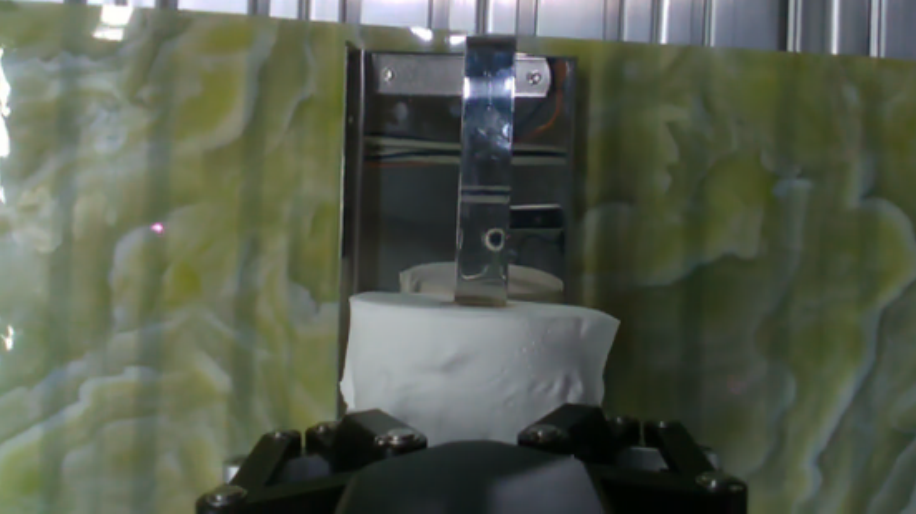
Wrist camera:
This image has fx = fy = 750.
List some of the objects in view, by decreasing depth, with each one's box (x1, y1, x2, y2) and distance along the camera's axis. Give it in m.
1. metal toilet paper holder: [342, 36, 576, 312]; 0.326 m
2. white toilet paper roll: [340, 292, 619, 446]; 0.202 m

